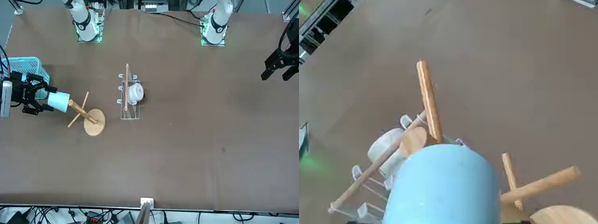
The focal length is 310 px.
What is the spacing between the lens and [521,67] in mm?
694

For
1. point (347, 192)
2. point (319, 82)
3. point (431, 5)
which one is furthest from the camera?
point (319, 82)

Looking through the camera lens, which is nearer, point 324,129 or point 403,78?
point 403,78

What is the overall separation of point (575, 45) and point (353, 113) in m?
0.746

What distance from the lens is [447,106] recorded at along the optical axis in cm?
78.3

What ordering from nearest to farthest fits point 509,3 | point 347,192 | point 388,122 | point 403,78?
point 347,192, point 509,3, point 388,122, point 403,78

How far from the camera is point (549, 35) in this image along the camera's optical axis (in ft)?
2.278

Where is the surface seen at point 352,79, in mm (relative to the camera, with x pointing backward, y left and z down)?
(-1227, 371, -124)

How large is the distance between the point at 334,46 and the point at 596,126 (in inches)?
55.01

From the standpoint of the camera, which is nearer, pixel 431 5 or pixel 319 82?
pixel 431 5

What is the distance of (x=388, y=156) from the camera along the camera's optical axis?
1.727ft

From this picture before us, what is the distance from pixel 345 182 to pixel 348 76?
0.530 metres

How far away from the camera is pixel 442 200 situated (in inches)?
4.87

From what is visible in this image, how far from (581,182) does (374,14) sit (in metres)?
1.257

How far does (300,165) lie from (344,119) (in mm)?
235

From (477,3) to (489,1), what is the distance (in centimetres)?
4.8

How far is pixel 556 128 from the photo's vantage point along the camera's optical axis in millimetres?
554

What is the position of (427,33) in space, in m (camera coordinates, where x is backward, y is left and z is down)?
(-1.049, 0.070, -0.260)

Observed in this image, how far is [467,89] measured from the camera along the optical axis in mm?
769

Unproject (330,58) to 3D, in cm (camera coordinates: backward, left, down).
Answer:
(-151.9, 56.5, -25.3)

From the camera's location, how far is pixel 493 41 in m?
0.806

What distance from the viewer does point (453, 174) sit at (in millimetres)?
138

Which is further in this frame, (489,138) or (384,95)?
(384,95)
